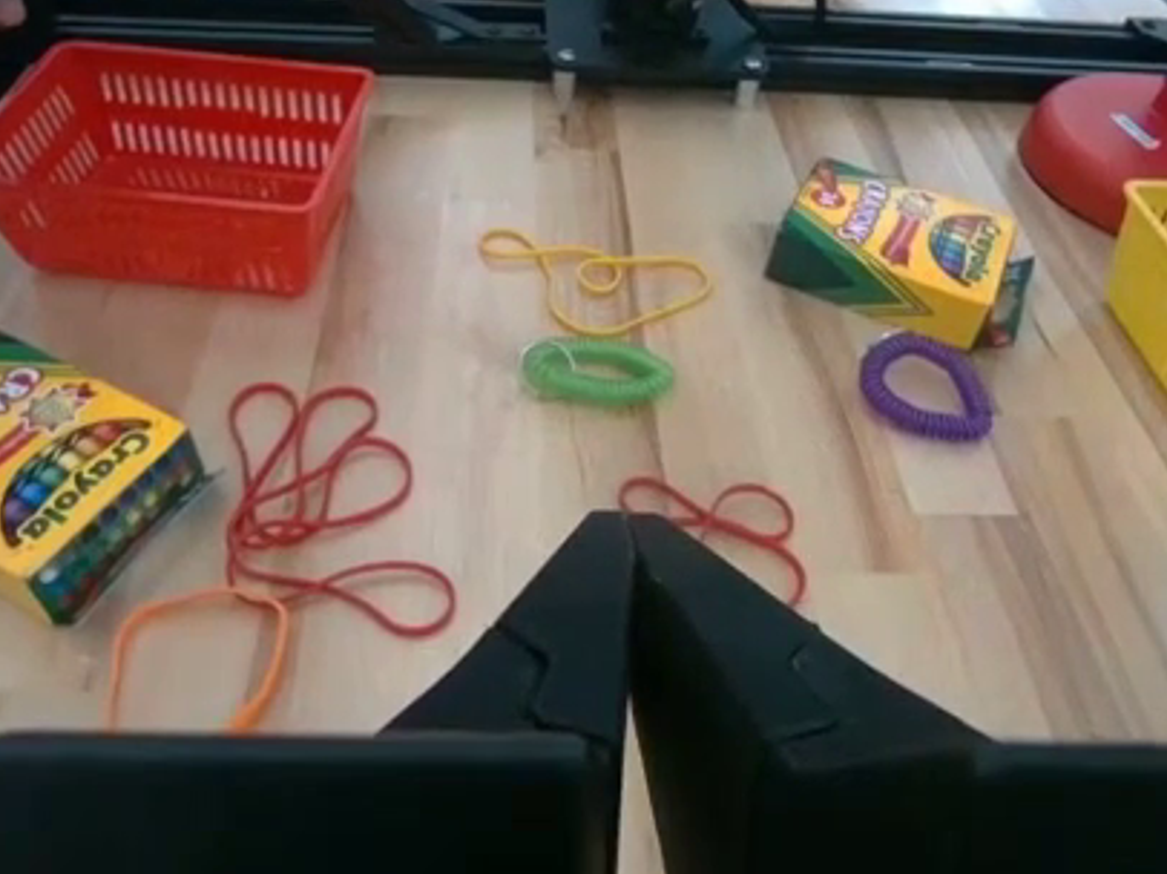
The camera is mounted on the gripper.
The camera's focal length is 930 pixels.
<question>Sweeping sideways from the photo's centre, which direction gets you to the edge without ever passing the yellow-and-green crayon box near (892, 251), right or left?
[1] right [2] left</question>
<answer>2</answer>
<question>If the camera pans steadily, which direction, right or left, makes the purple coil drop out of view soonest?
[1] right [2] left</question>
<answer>2</answer>
